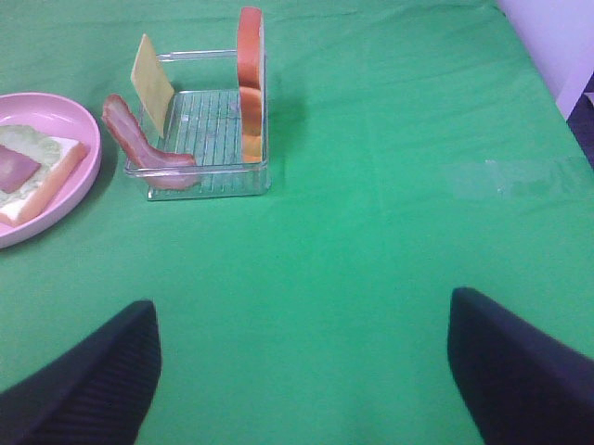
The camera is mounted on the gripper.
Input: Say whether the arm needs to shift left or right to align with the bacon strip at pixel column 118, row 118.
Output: left
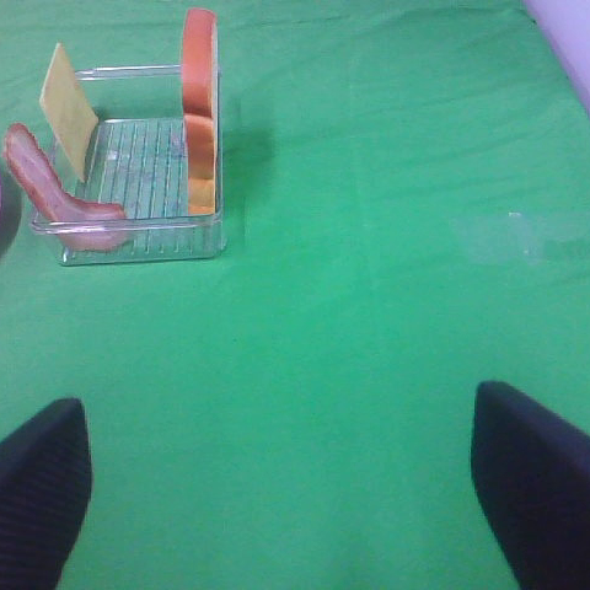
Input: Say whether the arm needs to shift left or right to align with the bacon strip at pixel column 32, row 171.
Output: left
